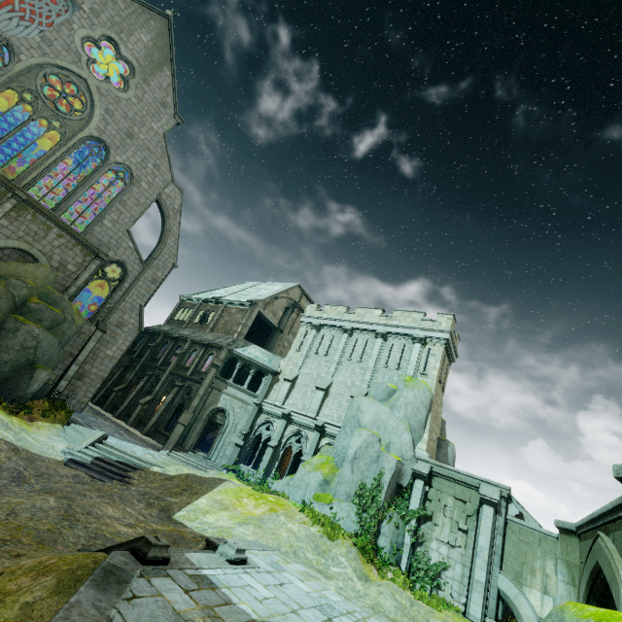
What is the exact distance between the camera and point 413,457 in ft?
61.2

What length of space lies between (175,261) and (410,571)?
1125 inches

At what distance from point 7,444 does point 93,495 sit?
4487mm

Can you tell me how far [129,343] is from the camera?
26.3m

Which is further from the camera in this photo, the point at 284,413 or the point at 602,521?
the point at 284,413

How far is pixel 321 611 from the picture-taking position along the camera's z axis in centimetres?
840

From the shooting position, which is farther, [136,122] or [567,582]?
[136,122]

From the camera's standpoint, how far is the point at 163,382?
2872 centimetres

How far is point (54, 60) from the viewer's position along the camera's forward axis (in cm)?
2102

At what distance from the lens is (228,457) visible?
24.4m

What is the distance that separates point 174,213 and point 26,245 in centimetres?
1128

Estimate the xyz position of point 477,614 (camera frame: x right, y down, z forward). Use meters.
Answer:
(7.57, 13.79, 14.12)

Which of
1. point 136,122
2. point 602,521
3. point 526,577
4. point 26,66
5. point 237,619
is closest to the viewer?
point 237,619

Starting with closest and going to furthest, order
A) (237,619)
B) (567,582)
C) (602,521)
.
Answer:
(237,619)
(602,521)
(567,582)

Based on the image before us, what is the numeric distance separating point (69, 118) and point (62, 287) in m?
12.0

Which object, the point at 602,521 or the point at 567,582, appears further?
the point at 567,582

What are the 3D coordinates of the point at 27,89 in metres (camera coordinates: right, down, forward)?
(-18.38, -14.34, 20.17)

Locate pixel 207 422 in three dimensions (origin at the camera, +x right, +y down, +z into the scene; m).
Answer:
(-8.50, 9.14, 25.55)

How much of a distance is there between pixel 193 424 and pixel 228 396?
3.42 meters

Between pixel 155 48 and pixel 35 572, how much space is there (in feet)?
115

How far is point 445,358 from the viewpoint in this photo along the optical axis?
935 inches

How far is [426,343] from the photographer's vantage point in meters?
23.8

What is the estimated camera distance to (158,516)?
514 inches
